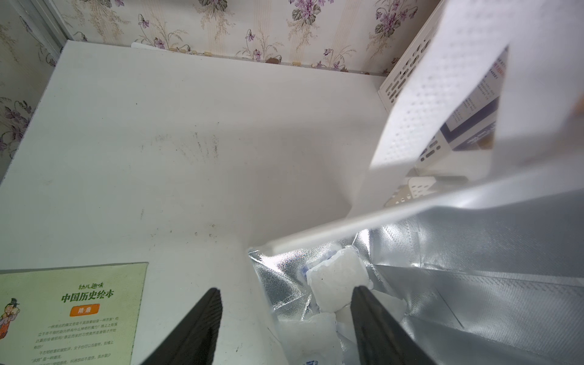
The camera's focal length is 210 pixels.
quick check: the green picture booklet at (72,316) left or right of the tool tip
Relative to the gripper, the green picture booklet at (72,316) is on the left.

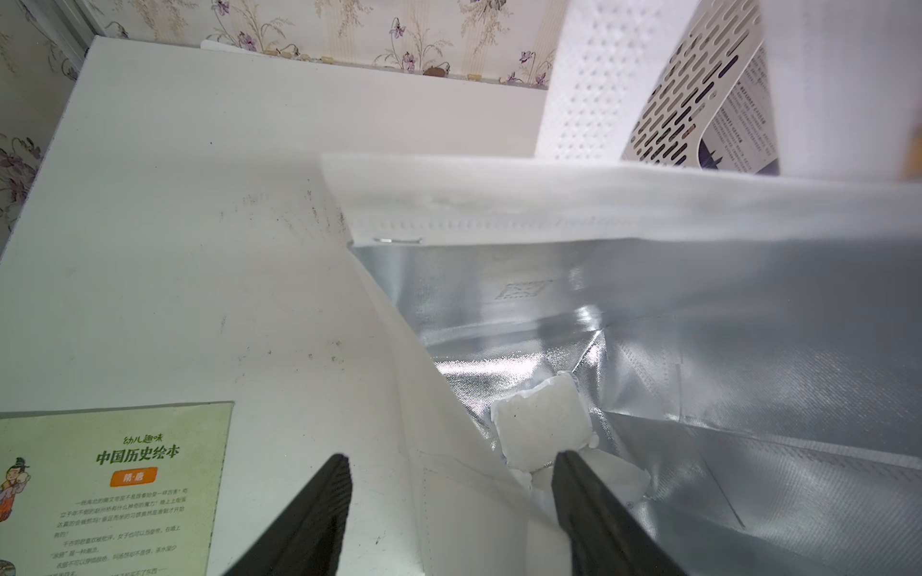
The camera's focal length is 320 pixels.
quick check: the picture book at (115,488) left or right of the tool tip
Relative to the gripper, the picture book at (115,488) is on the left.

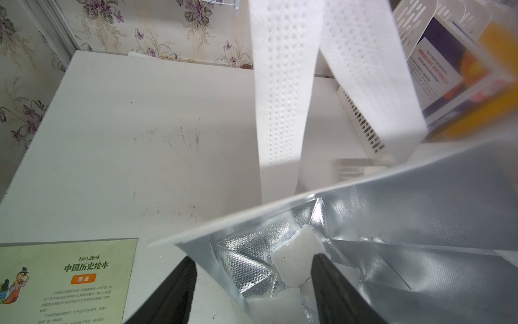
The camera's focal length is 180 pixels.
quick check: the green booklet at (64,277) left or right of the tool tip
Relative to the gripper, the green booklet at (64,277) is on the left.

